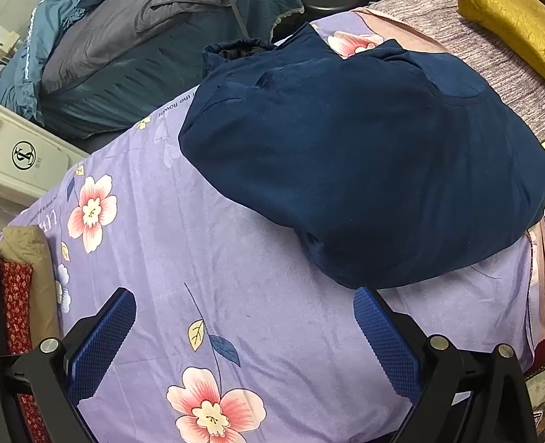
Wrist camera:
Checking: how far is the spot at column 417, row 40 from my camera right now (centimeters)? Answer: 36.9 centimeters.
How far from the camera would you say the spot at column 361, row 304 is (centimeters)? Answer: 10.9 centimeters.
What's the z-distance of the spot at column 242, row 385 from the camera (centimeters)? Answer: 33.5 centimeters.
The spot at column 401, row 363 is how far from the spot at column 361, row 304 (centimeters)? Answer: 3.8 centimeters.
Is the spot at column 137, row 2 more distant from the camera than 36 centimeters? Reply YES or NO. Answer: YES.
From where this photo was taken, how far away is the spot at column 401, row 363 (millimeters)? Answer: 74 millimeters.
